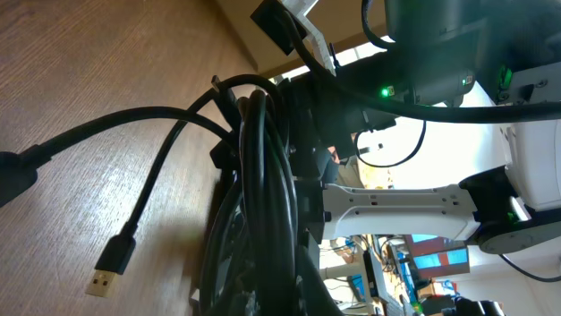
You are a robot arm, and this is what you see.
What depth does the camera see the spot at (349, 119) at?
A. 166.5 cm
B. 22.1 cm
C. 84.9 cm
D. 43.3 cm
B. 22.1 cm
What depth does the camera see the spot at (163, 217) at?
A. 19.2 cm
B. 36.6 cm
B. 36.6 cm
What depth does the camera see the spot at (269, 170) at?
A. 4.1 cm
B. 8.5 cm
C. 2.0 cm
B. 8.5 cm
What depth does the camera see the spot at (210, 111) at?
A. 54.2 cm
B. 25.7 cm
A. 54.2 cm
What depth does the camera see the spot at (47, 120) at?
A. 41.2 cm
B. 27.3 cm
B. 27.3 cm
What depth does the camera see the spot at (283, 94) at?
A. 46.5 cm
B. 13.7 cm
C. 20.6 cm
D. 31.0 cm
C. 20.6 cm
